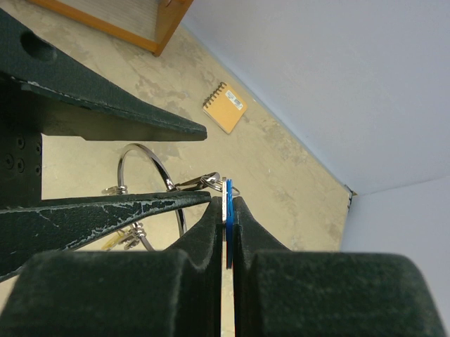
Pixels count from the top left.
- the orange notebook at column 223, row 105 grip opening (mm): 83
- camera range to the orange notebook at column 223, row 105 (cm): 61.6
